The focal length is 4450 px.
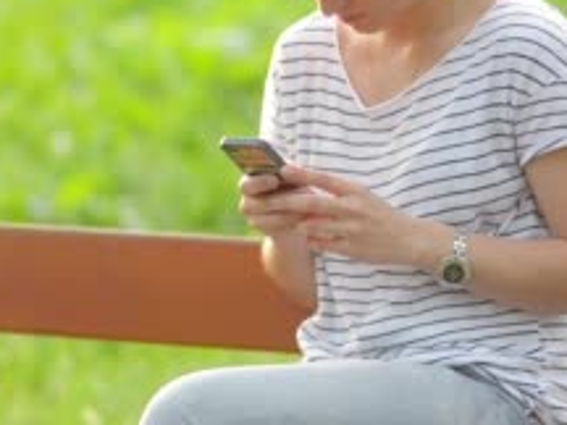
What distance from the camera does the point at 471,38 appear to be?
6530 millimetres

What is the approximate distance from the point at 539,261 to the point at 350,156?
57 centimetres

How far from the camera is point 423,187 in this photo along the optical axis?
655 centimetres

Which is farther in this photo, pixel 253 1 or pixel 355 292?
pixel 253 1

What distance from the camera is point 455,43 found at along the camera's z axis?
6565 millimetres

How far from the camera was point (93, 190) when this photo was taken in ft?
44.8

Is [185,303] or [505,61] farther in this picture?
[185,303]

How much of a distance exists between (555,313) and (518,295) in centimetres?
13

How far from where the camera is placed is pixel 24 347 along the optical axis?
11.5 meters

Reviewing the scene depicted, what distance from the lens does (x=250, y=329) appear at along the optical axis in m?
7.60

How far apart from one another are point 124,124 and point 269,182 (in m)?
8.17

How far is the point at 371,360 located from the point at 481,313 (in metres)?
0.18

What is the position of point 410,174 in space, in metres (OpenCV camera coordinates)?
(0.19, -0.06, 6.58)

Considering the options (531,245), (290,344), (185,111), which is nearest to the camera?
(531,245)

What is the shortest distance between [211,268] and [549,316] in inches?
47.8

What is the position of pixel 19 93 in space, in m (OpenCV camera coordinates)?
(-0.91, -0.41, 15.25)

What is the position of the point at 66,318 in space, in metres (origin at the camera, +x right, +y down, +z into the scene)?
(-0.38, 0.19, 7.77)

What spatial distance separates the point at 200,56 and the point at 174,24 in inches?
31.0

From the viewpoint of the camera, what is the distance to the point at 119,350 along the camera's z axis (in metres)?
11.8

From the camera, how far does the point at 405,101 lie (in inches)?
261

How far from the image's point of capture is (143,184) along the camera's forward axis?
1373 centimetres

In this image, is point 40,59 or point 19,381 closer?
point 19,381

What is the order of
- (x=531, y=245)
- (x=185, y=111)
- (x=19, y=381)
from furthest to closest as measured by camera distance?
(x=185, y=111) > (x=19, y=381) > (x=531, y=245)
